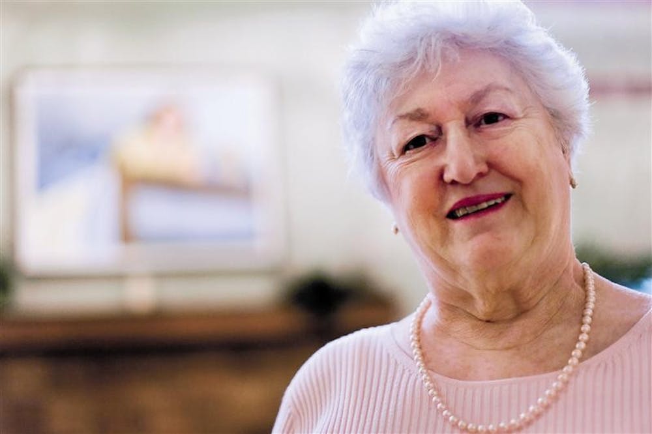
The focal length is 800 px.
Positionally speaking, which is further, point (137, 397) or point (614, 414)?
point (137, 397)

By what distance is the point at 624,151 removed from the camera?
4.01 metres

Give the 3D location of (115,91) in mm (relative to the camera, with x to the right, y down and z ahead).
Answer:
(-1019, -607, 3889)

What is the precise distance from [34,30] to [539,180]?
136 inches

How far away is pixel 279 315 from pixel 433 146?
2689mm

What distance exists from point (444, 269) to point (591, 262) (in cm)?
258

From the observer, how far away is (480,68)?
1.05m

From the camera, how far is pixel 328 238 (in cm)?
397

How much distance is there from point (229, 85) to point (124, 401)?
157 cm

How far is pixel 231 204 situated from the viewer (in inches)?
152

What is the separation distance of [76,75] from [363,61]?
3044 mm

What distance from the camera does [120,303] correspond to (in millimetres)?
3879

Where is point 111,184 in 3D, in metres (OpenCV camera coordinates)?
(-1.02, -0.15, 3.82)

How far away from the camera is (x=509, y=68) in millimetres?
1064

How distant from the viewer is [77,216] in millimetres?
3803

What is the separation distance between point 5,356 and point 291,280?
135 centimetres

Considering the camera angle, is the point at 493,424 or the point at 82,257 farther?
the point at 82,257

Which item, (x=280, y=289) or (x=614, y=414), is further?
(x=280, y=289)

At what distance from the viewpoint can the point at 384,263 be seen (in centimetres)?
395

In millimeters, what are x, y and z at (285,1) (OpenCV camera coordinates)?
(-199, -1068, 3986)

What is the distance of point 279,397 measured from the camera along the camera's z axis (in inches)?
147
